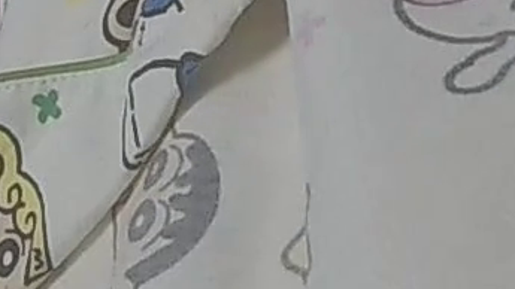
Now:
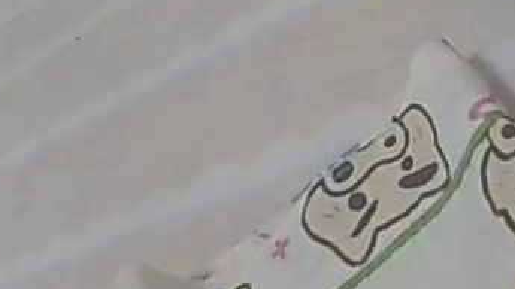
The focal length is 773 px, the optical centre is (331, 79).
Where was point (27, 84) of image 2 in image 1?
out of view
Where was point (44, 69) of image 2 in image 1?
out of view
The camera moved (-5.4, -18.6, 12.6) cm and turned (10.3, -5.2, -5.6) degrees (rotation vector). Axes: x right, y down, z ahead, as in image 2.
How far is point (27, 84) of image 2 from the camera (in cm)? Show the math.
Same point in image 1: out of view, so can't triangulate
Depth by eye: about 43.1 cm
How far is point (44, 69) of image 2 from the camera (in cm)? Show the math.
Same point in image 1: out of view, so can't triangulate
Depth by eye: about 43.1 cm
